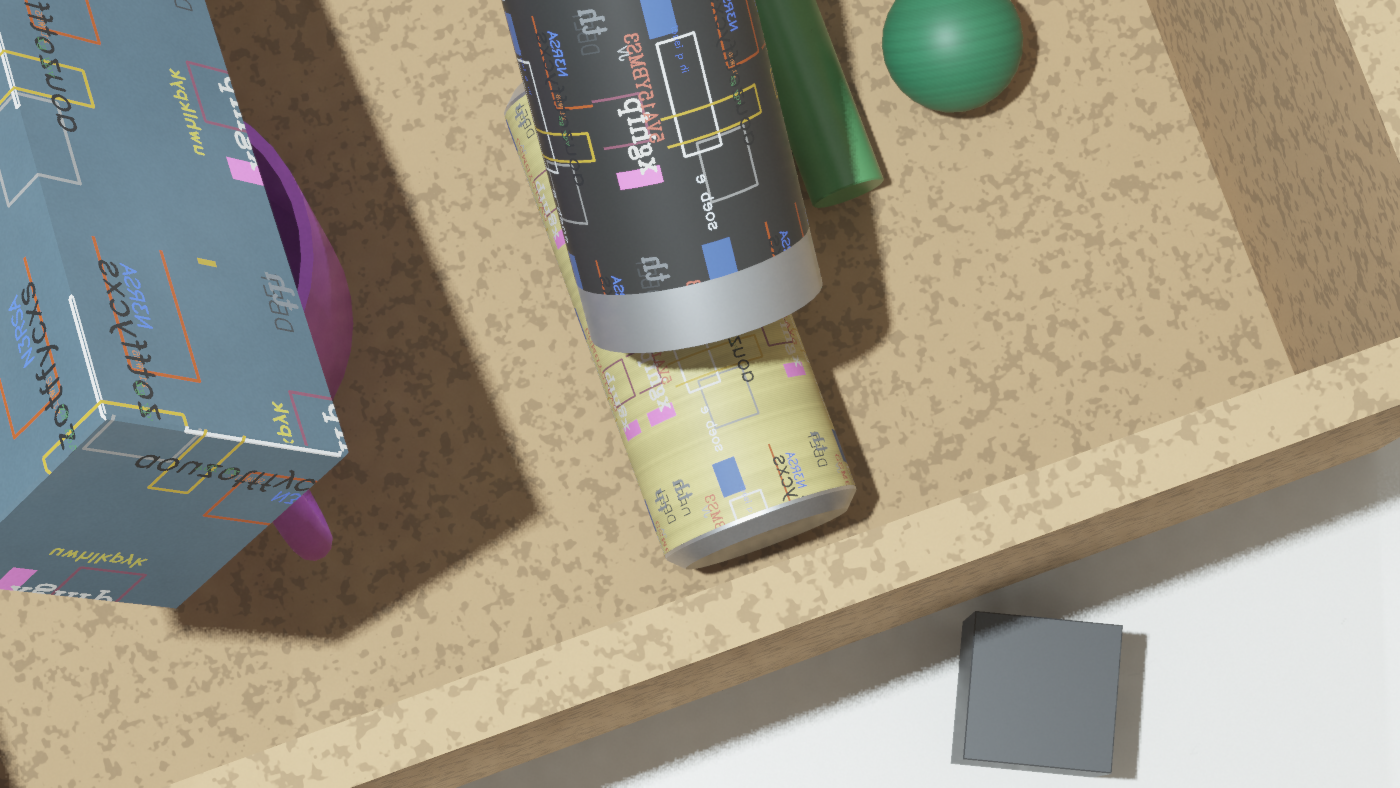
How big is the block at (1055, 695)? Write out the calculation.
True size ≈ 4.1 cm
Endpoints: (957, 687), (1116, 701)
Size in the image = √((1116 - 957)² + (701 - 687)²) = 160 px
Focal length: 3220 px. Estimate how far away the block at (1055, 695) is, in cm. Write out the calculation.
Depth = focal length · true size / size in the image = 3220 · 4.1 / 160 = 82.5 cm
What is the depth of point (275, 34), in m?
0.884
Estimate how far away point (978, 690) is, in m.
0.824
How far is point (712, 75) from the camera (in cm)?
75.1
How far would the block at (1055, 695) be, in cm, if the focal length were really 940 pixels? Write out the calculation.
Depth = focal length · true size / size in the image = 940 · 4.1 / 160 = 24.1 cm
